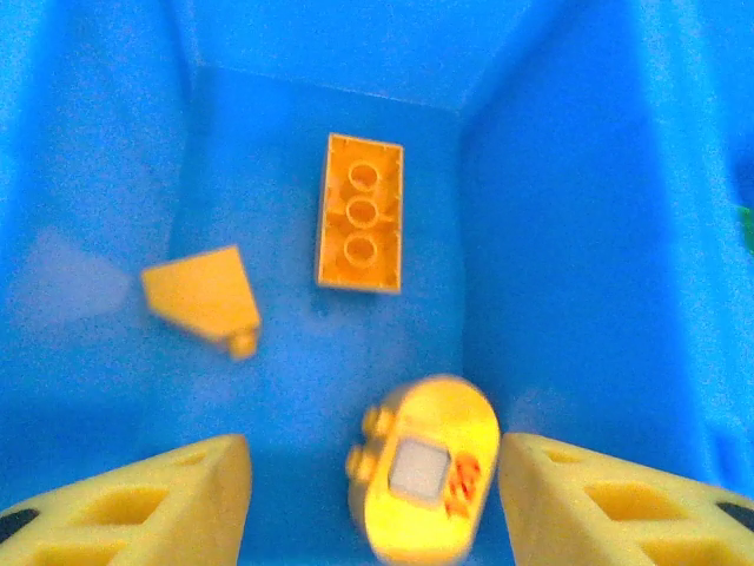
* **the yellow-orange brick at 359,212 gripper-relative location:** Left: 0.5 centimeters, up: 1.6 centimeters, forward: 11.3 centimeters.
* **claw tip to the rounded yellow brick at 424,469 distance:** 6.6 centimeters.
